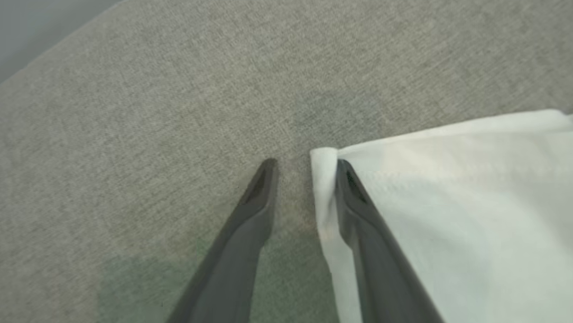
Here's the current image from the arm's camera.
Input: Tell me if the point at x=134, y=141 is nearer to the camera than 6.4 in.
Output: Yes.
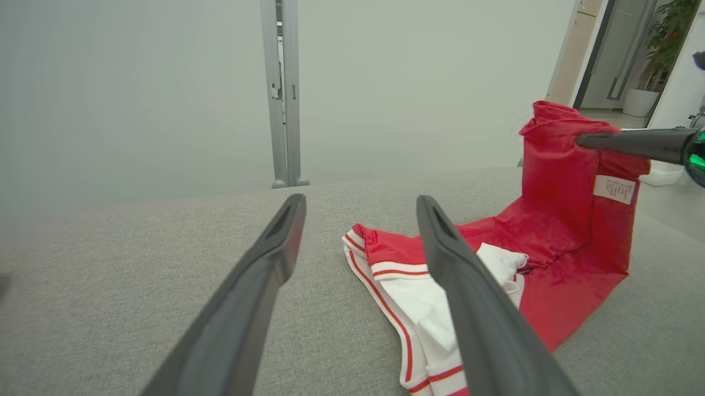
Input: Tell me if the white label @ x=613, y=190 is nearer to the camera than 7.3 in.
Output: No.
